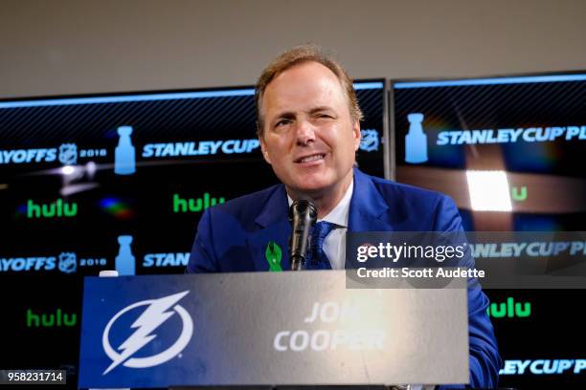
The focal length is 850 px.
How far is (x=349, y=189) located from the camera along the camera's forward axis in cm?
235

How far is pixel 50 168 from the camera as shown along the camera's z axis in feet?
12.8

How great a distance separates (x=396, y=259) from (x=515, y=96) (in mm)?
1726

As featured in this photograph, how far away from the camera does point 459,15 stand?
13.1 ft

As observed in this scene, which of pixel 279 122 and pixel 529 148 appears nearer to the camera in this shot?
pixel 279 122

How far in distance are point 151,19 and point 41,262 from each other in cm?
131

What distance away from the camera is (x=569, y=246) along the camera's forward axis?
11.5ft

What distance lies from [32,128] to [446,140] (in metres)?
1.89

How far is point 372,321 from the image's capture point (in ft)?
4.30

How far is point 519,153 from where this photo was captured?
365cm

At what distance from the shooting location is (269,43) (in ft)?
13.5

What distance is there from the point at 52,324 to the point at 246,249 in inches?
75.0

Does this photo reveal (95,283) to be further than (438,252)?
No

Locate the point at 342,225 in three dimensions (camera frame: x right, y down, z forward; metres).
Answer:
(0.13, 0.08, 2.24)

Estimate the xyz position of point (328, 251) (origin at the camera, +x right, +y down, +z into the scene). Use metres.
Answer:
(0.09, 0.14, 2.16)

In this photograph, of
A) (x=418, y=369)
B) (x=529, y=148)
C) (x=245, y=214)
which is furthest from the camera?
(x=529, y=148)

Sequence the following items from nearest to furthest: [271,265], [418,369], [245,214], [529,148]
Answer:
[418,369] → [271,265] → [245,214] → [529,148]

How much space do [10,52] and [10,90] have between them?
0.20m

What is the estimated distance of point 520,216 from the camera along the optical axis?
3594 mm

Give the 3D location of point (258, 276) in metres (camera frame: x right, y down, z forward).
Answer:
(-0.06, 0.13, 1.35)

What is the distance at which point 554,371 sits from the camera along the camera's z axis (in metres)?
3.50

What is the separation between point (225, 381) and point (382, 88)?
103 inches

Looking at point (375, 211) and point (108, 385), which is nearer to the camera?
point (108, 385)
